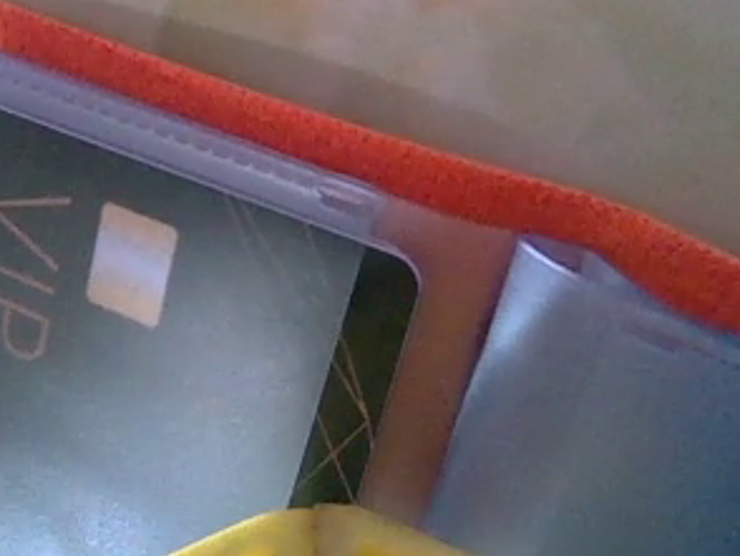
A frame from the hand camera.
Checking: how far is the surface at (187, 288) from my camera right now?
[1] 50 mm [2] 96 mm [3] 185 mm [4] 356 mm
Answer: [2] 96 mm
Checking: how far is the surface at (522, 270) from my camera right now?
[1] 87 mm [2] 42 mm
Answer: [1] 87 mm
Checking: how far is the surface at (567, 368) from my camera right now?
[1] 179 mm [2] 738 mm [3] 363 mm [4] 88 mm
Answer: [4] 88 mm
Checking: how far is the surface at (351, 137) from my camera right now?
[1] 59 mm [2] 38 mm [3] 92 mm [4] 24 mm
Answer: [3] 92 mm
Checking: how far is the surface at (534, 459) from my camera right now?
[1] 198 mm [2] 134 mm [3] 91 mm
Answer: [3] 91 mm
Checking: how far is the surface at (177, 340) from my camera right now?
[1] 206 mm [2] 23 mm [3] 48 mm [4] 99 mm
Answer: [4] 99 mm
